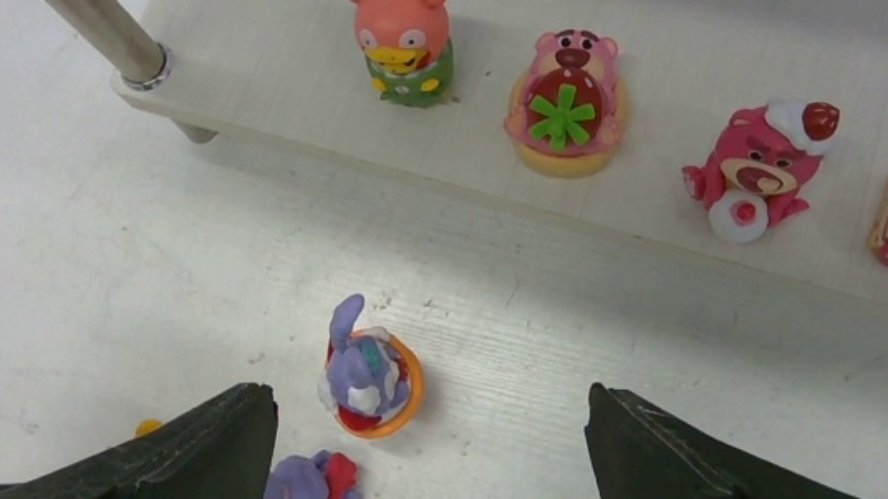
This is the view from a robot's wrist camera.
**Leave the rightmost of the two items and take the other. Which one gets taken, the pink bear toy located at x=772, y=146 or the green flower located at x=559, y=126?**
the green flower

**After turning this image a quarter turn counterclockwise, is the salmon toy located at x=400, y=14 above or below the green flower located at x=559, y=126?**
below

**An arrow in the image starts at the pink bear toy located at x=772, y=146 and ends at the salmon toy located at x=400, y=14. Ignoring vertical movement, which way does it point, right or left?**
left

